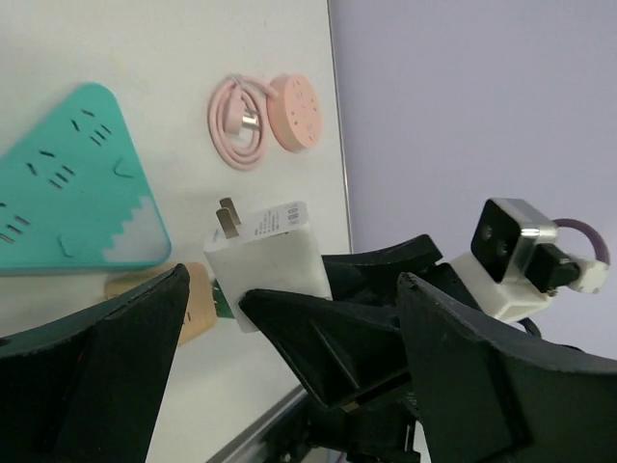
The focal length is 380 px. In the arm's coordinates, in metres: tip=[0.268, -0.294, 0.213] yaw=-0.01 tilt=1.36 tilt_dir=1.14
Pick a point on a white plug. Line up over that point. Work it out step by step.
White plug: pixel (266, 250)
Where the gripper would land: (24, 289)
Offset right in the image: about 0.019 m
Offset up in the image: about 0.016 m
Image right, in the arm's axes = (cos(yaw), sin(yaw)) = (cos(-0.01), sin(-0.01)) = (1.000, -0.010)
Image up, in the arm's axes = (-sin(yaw), cos(yaw)) = (0.010, 1.000)
Move = offset right * image right + offset up * image up = 0.019 * (1.000, -0.010) + 0.016 * (0.010, 1.000) = (0.019, 0.016) m
New position = tip + move = (0.268, -0.294) + (0.019, 0.016) = (0.287, -0.278) m
Length of the move = sqrt(0.019^2 + 0.016^2) = 0.025 m
Lined up before moving (within 0.02 m)? 0.025 >= 0.02, so no
